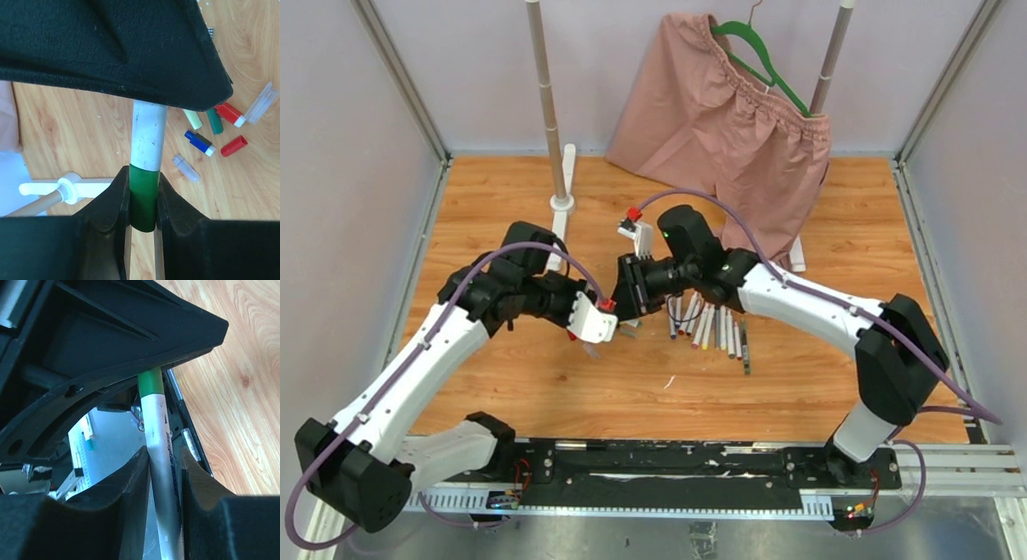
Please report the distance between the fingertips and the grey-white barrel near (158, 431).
Around 2.7 cm to the grey-white barrel near (158, 431).
